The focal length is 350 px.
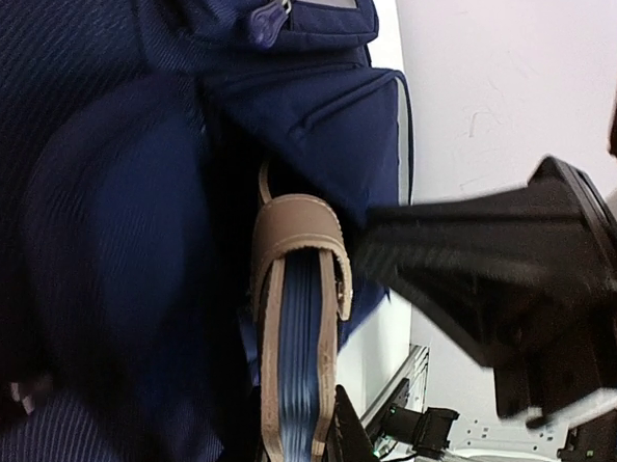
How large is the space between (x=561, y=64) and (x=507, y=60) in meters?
0.096

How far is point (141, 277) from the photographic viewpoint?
7.7 cm

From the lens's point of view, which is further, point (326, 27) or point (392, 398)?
point (392, 398)

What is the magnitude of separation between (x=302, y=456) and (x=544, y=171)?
0.467 feet

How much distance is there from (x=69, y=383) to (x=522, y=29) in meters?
0.680

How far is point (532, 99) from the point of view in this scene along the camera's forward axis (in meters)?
0.477

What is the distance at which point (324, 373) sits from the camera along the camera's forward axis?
0.068m

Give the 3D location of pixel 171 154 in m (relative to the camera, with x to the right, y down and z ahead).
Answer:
(-0.035, -0.019, 0.084)

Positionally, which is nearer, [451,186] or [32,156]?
[32,156]

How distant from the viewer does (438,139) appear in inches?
22.79

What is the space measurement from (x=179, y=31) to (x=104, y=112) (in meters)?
0.037

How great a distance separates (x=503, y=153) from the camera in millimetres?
525

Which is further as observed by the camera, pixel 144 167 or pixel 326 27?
pixel 326 27

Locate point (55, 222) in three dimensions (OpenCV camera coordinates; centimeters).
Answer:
(-5.2, -0.1, 6.0)

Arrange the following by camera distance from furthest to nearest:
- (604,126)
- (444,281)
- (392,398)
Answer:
(392,398) → (604,126) → (444,281)

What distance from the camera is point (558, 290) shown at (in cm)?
8.8

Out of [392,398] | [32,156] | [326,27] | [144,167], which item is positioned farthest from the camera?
[392,398]

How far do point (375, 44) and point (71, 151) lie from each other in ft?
1.658

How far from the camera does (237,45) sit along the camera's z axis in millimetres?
105

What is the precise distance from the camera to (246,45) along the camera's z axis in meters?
0.107

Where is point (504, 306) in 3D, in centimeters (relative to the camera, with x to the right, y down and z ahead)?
(7.0, 2.8, 11.2)

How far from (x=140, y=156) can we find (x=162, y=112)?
0.048ft

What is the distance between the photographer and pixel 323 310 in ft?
0.239
